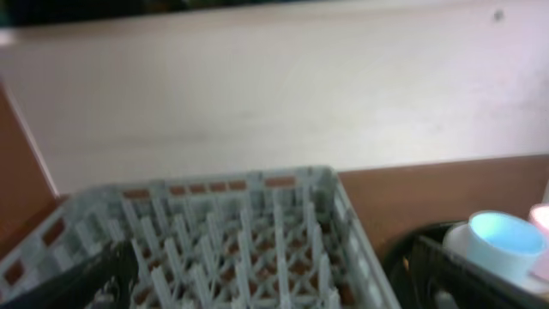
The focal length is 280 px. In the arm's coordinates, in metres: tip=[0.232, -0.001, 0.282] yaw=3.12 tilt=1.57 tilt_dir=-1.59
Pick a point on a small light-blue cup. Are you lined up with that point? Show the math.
Small light-blue cup: at (492, 253)
Where the gripper would land if lowered vertically: below the picture
Offset right in the picture ≈ 0.264 m
Offset up in the picture ≈ 0.191 m
Picture right, in the arm's axes = (cos(yaw), sin(yaw)) = (cos(3.12), sin(3.12)) = (-1.000, 0.022)
Picture up, in the arm's axes = (-sin(yaw), cos(yaw)) = (-0.022, -1.000)
Move = offset right × picture right + offset up × picture up = 0.264 × (-1.000, 0.022) + 0.191 × (-0.022, -1.000) = (-0.268, -0.185) m
Goal = tip + move = (0.232, -0.001) + (-0.268, -0.185) = (-0.036, -0.186) m
Length of the move = √((-0.268)² + (-0.185)²) = 0.326 m
Lined up (within 0.02 m)? 0.326 ≥ 0.02, so no
